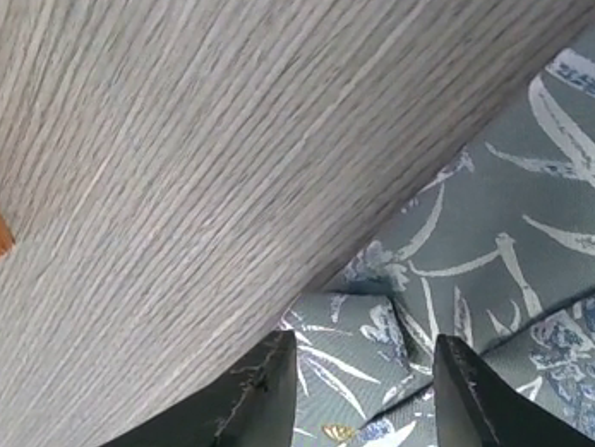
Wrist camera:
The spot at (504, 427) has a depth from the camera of 8.5cm.
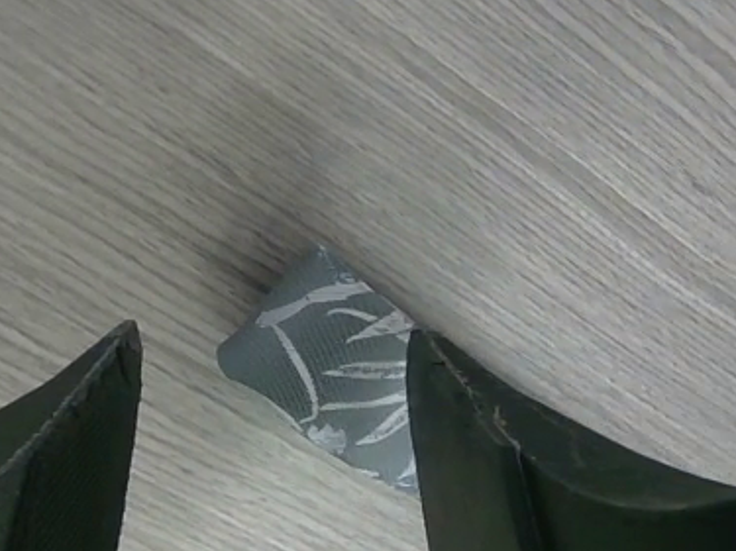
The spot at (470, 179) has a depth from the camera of 19.7cm.
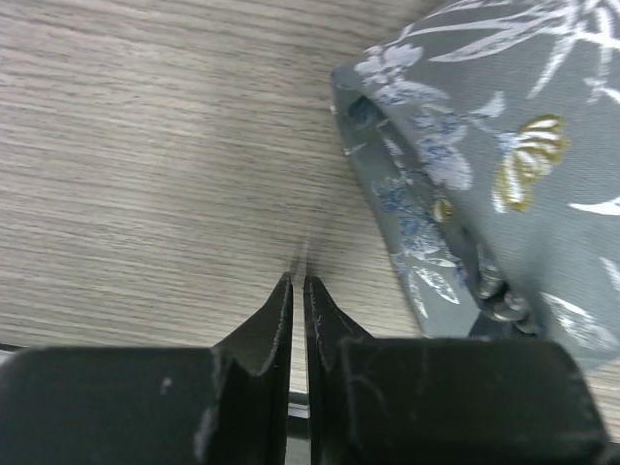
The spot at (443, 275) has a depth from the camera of 13.6cm.
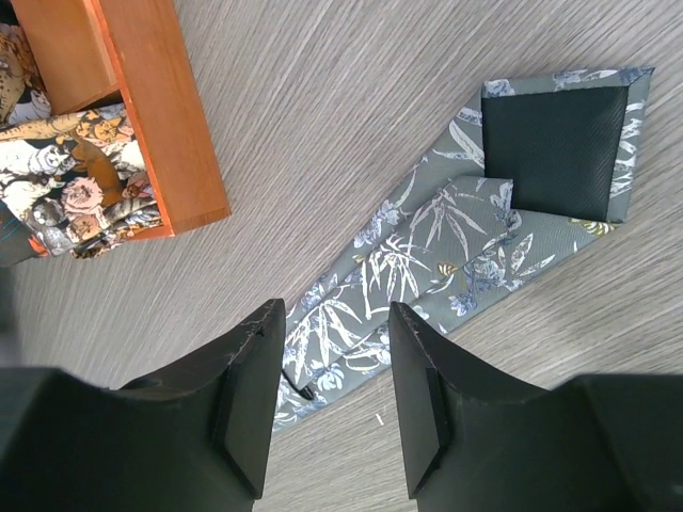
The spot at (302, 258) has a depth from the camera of 26.1cm.
